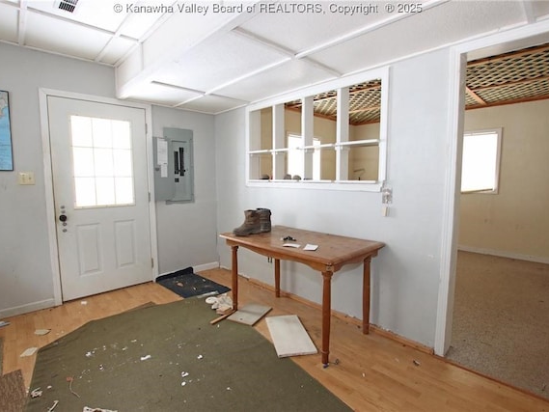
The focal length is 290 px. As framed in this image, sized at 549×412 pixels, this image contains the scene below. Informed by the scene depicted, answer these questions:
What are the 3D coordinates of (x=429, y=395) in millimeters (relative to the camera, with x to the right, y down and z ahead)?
(921, 1125, 1725)

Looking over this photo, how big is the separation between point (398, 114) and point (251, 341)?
6.93 feet

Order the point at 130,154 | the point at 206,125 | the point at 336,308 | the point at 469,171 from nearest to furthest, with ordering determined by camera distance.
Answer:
the point at 336,308 < the point at 130,154 < the point at 206,125 < the point at 469,171

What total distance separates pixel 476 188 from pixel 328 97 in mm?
3258

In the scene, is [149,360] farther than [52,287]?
No

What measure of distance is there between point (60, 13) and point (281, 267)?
2898 mm

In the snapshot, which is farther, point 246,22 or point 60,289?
point 60,289

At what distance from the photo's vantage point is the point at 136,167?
3270 millimetres

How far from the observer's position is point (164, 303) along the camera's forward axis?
2933 mm

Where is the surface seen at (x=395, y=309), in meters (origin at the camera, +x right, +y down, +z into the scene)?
(0.97, 0.83, 2.33)

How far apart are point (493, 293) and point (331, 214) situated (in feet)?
7.03

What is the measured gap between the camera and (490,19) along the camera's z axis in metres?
1.61

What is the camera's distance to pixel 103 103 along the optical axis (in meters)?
2.99

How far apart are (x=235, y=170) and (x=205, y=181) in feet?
1.67

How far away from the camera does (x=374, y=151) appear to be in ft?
20.5

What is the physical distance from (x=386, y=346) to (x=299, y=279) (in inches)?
41.6

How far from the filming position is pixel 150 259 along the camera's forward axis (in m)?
3.48

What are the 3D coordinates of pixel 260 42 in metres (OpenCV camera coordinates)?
(-0.10, -1.06, 1.85)

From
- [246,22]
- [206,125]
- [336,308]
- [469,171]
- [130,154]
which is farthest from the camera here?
[469,171]

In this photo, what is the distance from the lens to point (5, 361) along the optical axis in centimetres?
197

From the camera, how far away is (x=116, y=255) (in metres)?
3.21

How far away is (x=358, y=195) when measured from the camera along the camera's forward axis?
251 cm

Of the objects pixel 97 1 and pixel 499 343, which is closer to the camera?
pixel 97 1
